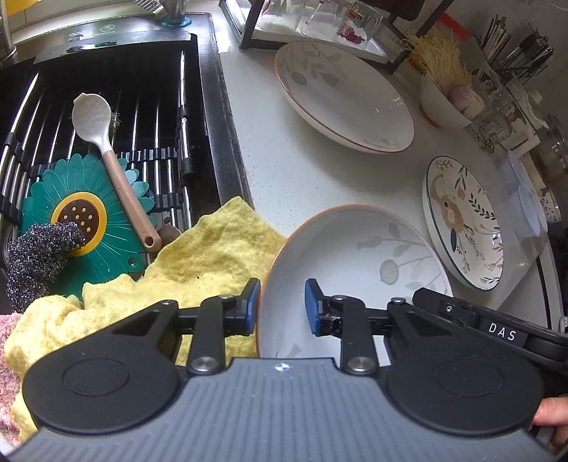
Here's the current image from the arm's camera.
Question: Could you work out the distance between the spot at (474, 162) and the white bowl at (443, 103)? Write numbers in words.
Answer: Seventeen centimetres

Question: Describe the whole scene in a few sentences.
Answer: A dark gripper reaches in from the bottom of the view over a kitchen counter, with a white plate right behind its fingers. To the left, a black sink with a metal rack holds a spoon with a wooden handle, a teal flower-shaped item and a dark scrubber, and a crumpled yellow cloth lies in front of it. More plates sit on the pale counter, with glasses and utensils toward the back.

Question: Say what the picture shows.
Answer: The picture shows a gripper over a kitchen counter with plates, a yellow cloth and a black sink with a rack in it.

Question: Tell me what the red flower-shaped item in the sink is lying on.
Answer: It's teal, not red, and lies on a metal rack.

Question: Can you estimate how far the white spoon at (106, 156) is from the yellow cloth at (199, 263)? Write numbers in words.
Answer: Seventeen centimetres

